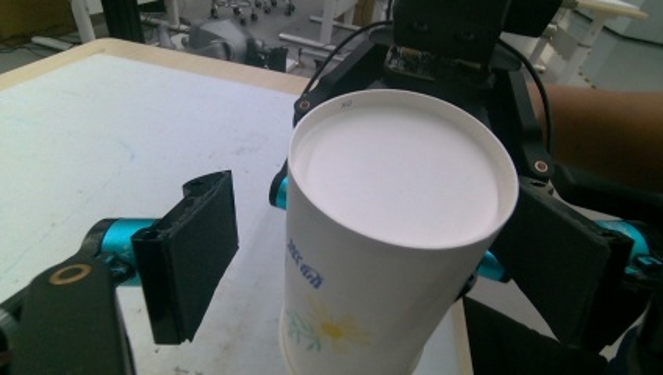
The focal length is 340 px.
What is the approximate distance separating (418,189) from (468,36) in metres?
0.10

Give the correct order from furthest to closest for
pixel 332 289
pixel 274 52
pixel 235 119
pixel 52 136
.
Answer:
pixel 274 52
pixel 235 119
pixel 52 136
pixel 332 289

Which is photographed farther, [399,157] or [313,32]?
[313,32]

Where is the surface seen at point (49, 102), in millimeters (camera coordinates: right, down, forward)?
(-318, -96, 379)

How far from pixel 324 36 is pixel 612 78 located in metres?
2.54

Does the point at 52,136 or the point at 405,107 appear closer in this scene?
the point at 405,107

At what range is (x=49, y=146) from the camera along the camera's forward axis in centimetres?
32.1

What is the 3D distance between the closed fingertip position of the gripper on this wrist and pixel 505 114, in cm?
8.9

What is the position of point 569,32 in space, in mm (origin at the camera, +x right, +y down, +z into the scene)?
(1906, -1243, 2693)

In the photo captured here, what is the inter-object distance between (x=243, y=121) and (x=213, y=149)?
0.07 metres

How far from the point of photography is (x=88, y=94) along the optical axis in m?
0.40

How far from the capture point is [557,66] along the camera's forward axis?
298.2 cm

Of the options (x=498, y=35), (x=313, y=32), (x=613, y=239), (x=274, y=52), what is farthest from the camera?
(x=313, y=32)

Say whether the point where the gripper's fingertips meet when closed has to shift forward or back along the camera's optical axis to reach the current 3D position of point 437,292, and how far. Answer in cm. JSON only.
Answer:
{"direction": "back", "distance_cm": 2.9}

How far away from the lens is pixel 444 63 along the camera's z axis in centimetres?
15.2

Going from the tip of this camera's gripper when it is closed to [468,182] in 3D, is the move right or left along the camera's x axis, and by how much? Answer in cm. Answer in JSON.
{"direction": "right", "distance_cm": 1.9}

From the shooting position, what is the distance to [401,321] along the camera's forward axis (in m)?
0.09

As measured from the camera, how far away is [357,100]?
0.08 meters

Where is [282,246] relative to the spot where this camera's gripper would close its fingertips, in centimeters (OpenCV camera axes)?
(-4.9, 4.0, 15.8)

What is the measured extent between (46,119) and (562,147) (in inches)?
19.47

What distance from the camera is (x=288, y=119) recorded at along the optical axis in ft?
1.41

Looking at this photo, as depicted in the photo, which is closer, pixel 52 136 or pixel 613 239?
pixel 613 239

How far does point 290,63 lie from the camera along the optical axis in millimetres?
2136

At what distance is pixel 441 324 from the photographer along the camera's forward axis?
9.44 inches

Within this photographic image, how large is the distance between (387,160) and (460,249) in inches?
1.17

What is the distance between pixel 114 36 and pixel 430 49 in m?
1.38

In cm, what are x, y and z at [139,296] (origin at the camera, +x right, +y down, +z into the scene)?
(-12.6, 7.1, 22.1)
